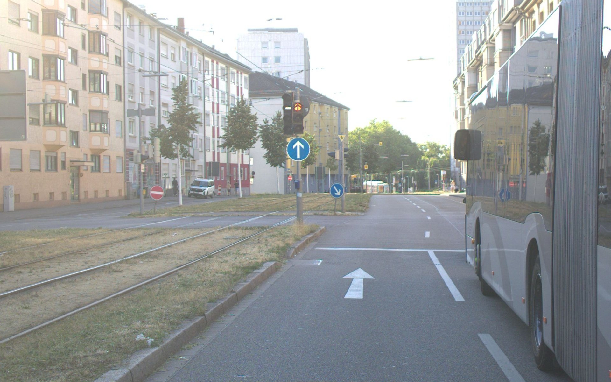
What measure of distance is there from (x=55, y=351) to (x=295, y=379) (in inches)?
81.7

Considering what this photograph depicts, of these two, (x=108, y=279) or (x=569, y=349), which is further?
(x=108, y=279)

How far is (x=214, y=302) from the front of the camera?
12.2 metres

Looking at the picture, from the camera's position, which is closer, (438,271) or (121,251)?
(438,271)

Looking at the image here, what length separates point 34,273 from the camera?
58.0 feet

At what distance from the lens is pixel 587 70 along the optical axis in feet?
22.7

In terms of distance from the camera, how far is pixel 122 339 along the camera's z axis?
30.6 ft

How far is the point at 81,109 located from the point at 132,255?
52.6 meters

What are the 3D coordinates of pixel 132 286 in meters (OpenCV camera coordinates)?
(-2.42, 1.39, 15.46)

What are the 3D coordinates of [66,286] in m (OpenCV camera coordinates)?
(-3.37, 1.40, 15.51)

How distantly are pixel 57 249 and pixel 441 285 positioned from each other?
409 inches

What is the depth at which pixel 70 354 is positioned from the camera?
8600mm

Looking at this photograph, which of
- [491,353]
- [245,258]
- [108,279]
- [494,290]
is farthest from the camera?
[245,258]

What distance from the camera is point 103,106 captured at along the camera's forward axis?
76912 millimetres

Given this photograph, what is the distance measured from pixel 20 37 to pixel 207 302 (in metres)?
52.6

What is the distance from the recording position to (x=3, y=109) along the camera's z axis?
2807cm

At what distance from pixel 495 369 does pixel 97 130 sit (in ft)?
228

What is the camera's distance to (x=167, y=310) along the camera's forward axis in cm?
1144

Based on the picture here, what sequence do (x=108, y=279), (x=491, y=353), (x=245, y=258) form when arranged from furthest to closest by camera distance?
1. (x=245, y=258)
2. (x=108, y=279)
3. (x=491, y=353)

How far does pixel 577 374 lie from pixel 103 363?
3.39 meters

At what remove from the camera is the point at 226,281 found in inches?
584

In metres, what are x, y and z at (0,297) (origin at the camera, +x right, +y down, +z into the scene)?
(-3.92, 1.41, 14.12)
